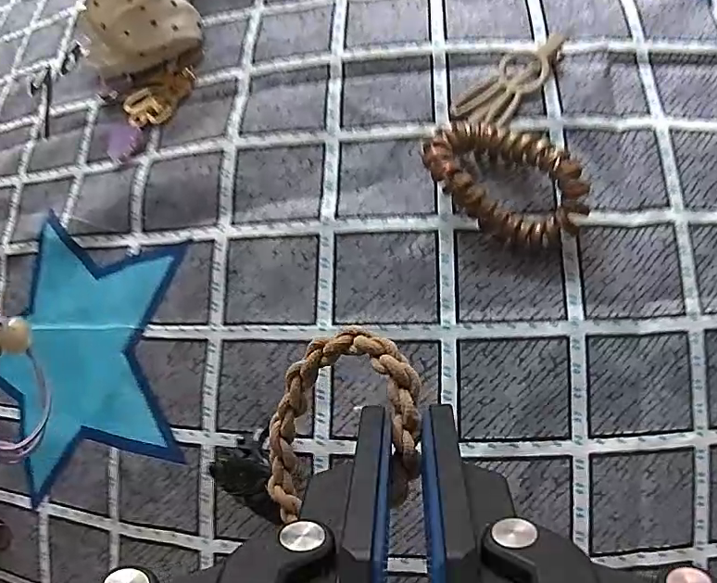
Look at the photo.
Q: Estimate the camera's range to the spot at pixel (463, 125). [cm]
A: about 19.9 centimetres
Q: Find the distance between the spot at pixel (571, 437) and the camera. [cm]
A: about 17.3 centimetres
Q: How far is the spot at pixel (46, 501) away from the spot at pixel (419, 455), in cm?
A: about 18.2 centimetres
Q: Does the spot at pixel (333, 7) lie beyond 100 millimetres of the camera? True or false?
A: true
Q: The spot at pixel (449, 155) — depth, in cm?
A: about 19.0 centimetres
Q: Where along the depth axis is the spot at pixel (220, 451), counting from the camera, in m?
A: about 0.199 metres
